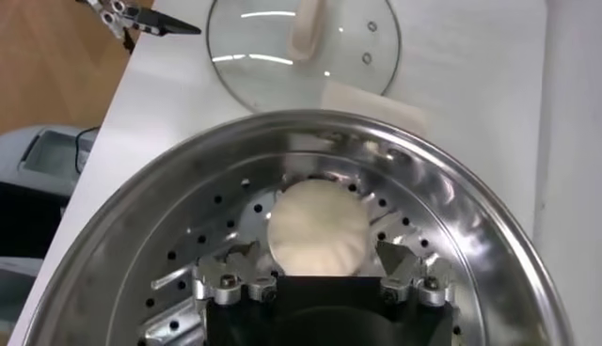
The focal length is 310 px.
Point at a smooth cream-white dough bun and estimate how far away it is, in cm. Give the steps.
Location: (316, 228)
Opposite edges: (267, 228), (370, 228)
Size in the image = 370 - 267 = 103 px
Physical size ≈ 7.6 cm
Distance = focal length × physical size / size in the image = 310 × 7.6 / 103 = 22.9 cm
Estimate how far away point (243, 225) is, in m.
0.25
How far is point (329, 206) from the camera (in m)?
0.22
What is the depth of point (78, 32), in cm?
124.1
